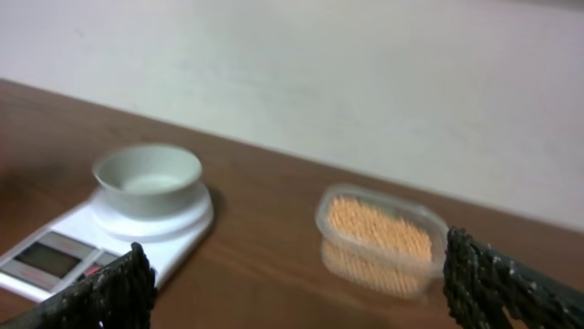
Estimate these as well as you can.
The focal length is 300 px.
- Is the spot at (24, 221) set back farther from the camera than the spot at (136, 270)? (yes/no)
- Yes.
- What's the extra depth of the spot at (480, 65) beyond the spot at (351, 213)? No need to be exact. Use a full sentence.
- Along the optical axis, the spot at (480, 65) is offset behind the spot at (351, 213) by 0.13 m.
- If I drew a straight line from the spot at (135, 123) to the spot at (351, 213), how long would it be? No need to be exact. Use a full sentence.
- From the spot at (135, 123) to the spot at (351, 213) it is 0.55 m.
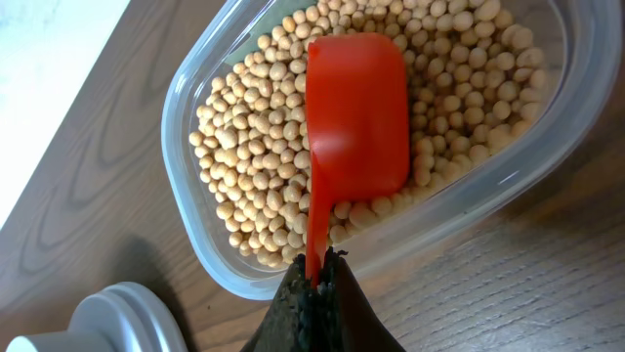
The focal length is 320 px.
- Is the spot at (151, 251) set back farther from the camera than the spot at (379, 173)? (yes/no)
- Yes.
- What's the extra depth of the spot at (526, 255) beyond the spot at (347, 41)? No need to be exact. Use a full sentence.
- Along the optical axis, the spot at (526, 255) is offset behind the spot at (347, 41) by 0.03 m.
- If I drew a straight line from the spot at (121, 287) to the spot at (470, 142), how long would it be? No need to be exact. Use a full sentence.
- From the spot at (121, 287) to the spot at (470, 142) it is 0.29 m.
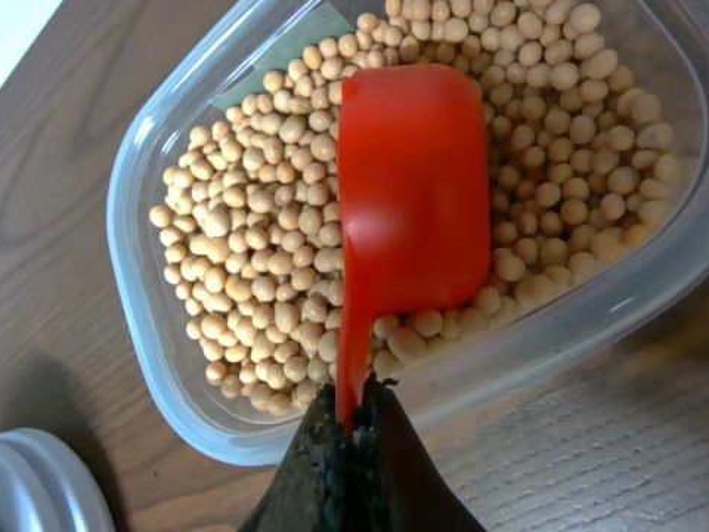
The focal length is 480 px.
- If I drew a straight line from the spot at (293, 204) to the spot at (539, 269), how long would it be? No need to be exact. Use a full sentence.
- From the spot at (293, 204) to the spot at (539, 269) it is 0.07 m.
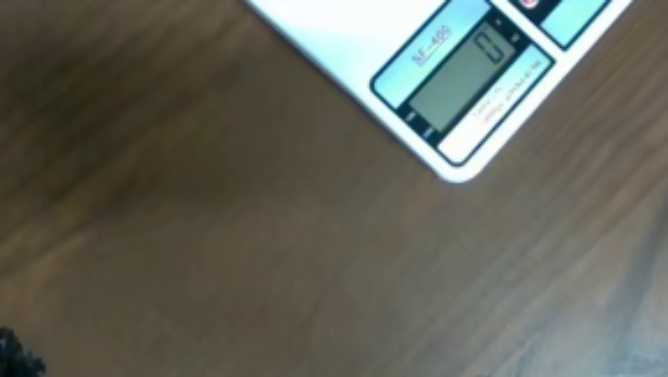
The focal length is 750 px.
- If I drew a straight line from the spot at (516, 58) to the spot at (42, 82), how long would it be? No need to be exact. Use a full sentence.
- From the spot at (516, 58) to the spot at (42, 82) it is 0.22 m.
